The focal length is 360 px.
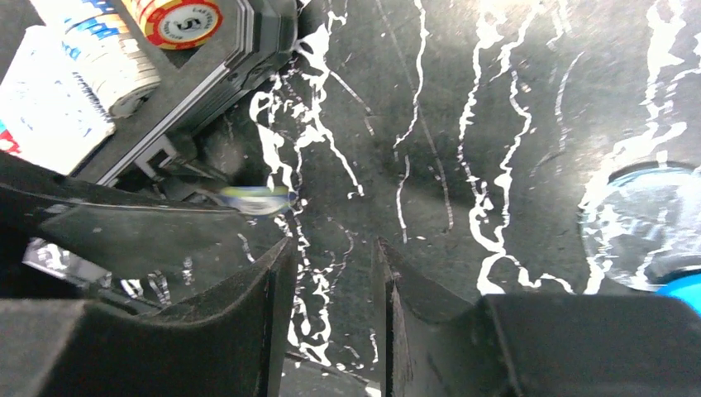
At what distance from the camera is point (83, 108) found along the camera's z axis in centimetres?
20.2

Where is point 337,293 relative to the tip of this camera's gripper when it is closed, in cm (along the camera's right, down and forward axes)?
(-0.2, 4.8, 10.8)

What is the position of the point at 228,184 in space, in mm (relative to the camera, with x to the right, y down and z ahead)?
(-81, -11, 236)

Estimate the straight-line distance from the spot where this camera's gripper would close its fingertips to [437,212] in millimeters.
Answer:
78

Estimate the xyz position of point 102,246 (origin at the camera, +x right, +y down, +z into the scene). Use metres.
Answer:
(-0.120, 0.022, 0.171)

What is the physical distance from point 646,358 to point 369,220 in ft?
0.633

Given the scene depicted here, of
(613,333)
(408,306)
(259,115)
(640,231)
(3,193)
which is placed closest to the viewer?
(613,333)

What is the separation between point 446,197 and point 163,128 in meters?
0.158

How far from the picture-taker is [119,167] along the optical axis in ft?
0.719

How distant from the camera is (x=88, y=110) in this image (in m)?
0.202

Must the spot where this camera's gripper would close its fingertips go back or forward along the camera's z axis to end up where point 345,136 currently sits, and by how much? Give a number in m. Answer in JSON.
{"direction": "forward", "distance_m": 0.058}

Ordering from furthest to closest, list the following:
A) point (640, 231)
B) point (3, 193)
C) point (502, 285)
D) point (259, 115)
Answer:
point (259, 115), point (502, 285), point (640, 231), point (3, 193)

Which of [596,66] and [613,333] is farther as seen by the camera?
[596,66]

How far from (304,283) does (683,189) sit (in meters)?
0.220

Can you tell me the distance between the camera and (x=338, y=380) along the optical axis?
29.7 centimetres

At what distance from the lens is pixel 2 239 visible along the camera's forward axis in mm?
146

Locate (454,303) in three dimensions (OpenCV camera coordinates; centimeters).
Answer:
(2.3, 2.2, 7.9)

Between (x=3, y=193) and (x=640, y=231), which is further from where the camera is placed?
(x=640, y=231)

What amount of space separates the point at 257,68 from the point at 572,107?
0.147 metres

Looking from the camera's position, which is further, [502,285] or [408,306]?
[502,285]

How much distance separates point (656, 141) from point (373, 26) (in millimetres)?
136

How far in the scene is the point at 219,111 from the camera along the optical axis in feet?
0.700

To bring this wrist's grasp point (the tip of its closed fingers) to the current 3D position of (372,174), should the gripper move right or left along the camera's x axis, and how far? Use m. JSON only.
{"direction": "right", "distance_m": 0.020}

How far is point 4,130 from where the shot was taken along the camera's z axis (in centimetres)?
24.9

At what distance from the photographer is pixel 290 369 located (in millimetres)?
319

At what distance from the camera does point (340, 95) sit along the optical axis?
0.654 ft

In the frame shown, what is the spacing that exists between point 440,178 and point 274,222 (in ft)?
0.402
